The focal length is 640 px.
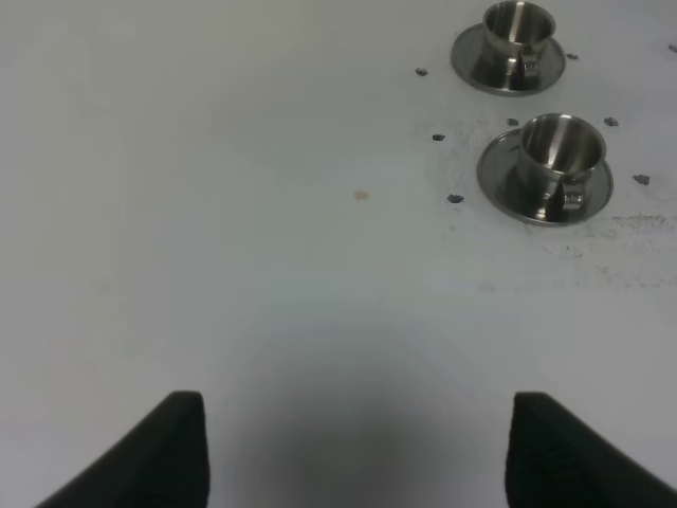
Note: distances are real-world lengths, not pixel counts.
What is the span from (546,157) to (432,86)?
0.123 metres

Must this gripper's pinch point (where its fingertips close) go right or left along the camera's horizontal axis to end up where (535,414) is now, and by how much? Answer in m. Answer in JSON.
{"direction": "right", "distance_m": 0.029}

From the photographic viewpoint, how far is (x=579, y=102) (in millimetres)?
527

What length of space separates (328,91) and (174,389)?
276mm

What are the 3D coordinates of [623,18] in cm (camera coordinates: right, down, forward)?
(25.5, -21.9, 59.1)

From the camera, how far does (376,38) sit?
0.572 m

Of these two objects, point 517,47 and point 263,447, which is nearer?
point 263,447

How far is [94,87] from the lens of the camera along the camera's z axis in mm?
532

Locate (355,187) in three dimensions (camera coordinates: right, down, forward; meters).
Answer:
(0.009, -0.052, 0.474)

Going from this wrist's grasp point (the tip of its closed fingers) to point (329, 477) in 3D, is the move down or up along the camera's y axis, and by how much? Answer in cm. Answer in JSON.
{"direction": "down", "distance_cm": 9.1}

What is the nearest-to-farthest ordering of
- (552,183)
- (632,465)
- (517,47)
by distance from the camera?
(632,465) < (552,183) < (517,47)

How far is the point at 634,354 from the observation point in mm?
399

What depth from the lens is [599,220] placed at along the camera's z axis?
0.457 m

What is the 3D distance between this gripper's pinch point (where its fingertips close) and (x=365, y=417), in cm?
26.0

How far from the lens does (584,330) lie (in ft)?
1.340

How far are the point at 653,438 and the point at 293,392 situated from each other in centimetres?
20.8

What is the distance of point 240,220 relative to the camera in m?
0.456

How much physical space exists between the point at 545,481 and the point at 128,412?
1.048 ft

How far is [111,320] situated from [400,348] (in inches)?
7.24

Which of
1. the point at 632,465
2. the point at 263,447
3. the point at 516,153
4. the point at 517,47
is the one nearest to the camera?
the point at 632,465

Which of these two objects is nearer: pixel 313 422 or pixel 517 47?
pixel 313 422

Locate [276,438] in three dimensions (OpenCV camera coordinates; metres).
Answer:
(-0.039, 0.103, 0.369)

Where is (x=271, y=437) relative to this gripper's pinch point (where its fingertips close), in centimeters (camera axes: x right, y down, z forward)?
(-4.5, 7.3, 24.5)

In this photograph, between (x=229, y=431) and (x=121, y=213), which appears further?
(x=121, y=213)

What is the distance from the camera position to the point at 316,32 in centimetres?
57.6

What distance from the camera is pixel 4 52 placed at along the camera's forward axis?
55.6cm

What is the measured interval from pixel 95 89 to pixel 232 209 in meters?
0.174
